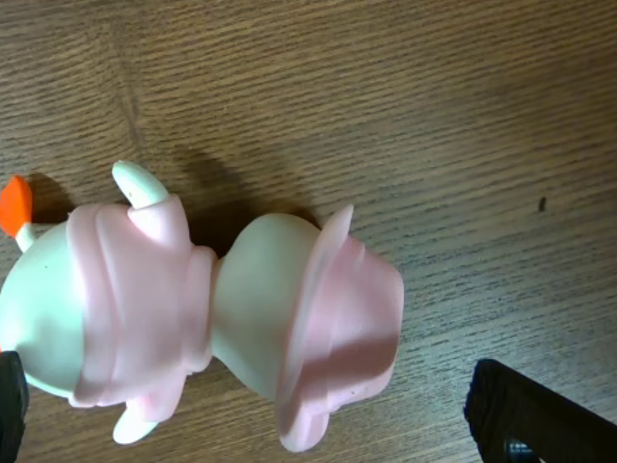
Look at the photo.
Q: Relative to my fingertips, how far to the side is the pink-and-white toy at pixel <124, 303>?
A: 3.1 cm left, approximately.
Q: How far must the jaws travel forward to reach the level of the pink-and-white toy at pixel <124, 303>?
A: Looks like 1.7 cm.
